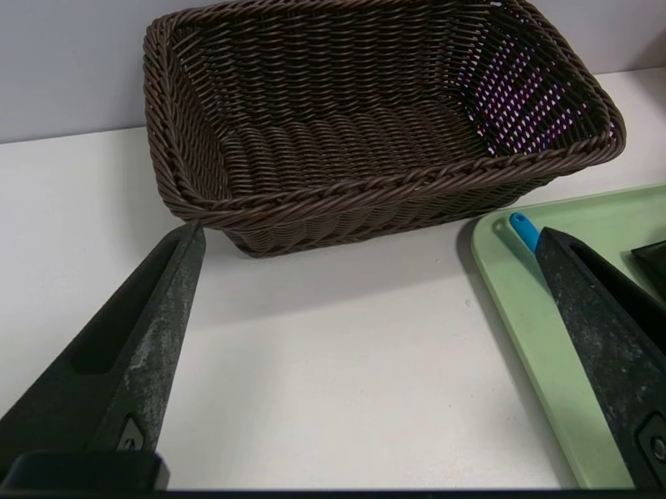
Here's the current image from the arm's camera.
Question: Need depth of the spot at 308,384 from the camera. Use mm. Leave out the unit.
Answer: 287

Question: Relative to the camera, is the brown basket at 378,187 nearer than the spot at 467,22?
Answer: Yes.

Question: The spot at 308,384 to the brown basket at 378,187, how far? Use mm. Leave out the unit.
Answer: 134

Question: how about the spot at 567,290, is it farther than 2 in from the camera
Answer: Yes.

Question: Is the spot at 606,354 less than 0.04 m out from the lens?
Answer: No.

